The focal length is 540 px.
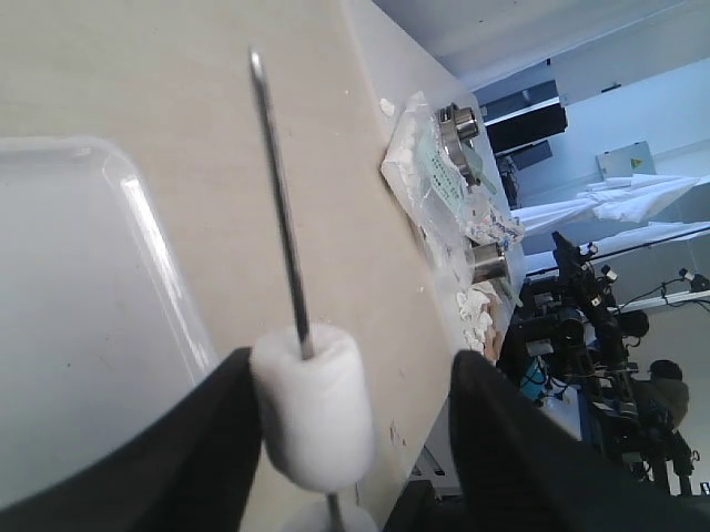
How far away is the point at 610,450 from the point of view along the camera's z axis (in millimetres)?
1653

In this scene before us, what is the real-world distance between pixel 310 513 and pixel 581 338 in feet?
3.724

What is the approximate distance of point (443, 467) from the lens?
160.4 cm

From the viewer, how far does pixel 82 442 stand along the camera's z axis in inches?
9.92

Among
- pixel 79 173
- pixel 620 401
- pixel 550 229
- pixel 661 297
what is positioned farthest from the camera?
pixel 550 229

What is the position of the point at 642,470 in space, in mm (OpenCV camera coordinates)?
(992, 791, 1894)

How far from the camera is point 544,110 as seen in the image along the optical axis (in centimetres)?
516.7

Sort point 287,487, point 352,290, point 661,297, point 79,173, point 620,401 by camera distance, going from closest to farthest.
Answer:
point 79,173 < point 287,487 < point 352,290 < point 620,401 < point 661,297

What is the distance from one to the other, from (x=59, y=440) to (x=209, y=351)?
0.105 m

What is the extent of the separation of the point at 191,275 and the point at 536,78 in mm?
4991

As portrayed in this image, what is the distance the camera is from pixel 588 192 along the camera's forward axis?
11.775 ft

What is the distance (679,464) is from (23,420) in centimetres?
215.4

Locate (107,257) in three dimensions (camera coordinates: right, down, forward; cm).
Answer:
(-13.3, 0.9, 29.7)

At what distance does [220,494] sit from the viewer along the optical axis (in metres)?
0.088

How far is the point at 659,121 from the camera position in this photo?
5257 mm

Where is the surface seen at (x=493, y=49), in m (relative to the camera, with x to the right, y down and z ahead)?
(0.466, -0.640, 1.839)

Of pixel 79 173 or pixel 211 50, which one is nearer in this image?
pixel 79 173

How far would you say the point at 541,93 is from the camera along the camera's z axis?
5.040 meters

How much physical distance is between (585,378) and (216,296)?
4.174 ft

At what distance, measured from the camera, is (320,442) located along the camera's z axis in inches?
4.02

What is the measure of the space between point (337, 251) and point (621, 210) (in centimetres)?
330.7

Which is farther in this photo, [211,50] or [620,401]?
[620,401]
